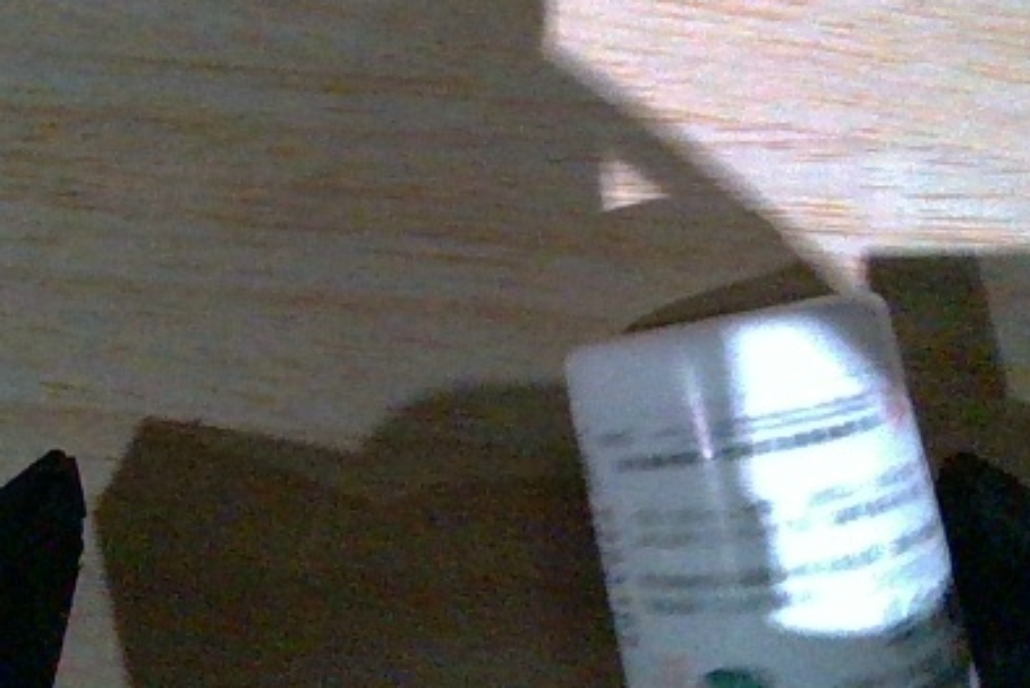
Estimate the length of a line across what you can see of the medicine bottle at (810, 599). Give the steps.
Real size: about 2.9 cm
Endpoints: (616, 631), (951, 577)
Apparent size = sqrt((951 - 616)^2 + (631 - 577)^2) = 339 px
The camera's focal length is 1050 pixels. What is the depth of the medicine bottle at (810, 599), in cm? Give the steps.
Distance from the camera = focal length * real size / apparent size = 1050 * 2.9 / 339 = 9.0 cm
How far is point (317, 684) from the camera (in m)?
0.10
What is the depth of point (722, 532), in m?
0.09
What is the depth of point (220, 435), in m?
0.11
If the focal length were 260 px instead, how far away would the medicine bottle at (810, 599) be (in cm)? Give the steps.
Distance from the camera = focal length * real size / apparent size = 260 * 2.9 / 339 = 2.2 cm
